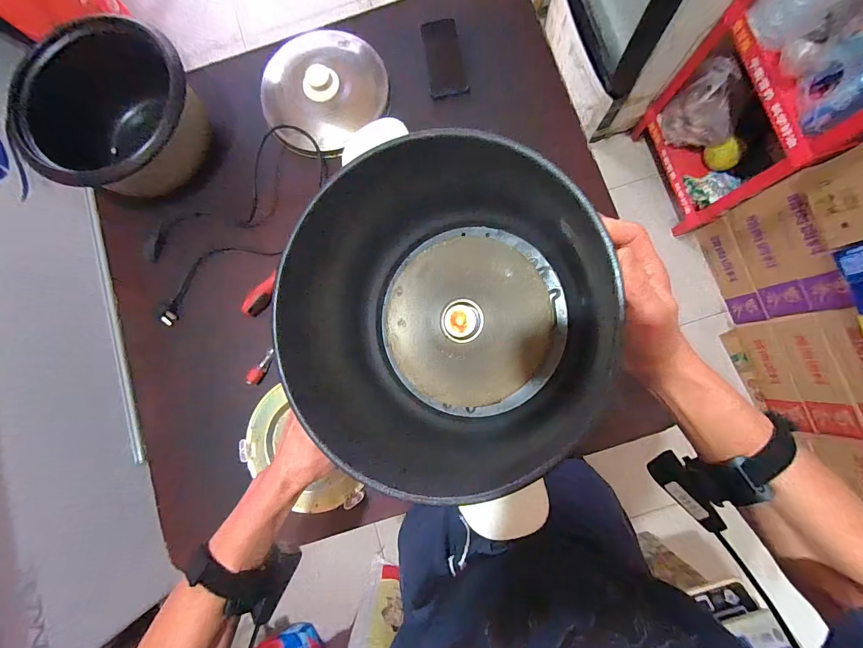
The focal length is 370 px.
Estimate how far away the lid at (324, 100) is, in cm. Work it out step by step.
Endpoints: (260, 92), (389, 92)
Physical size: about 25.6 cm
Apparent size = 389 - 260 = 129 px
Distance from the camera = focal length * physical size / apparent size = 370 * 25.6 / 129 = 73.4 cm
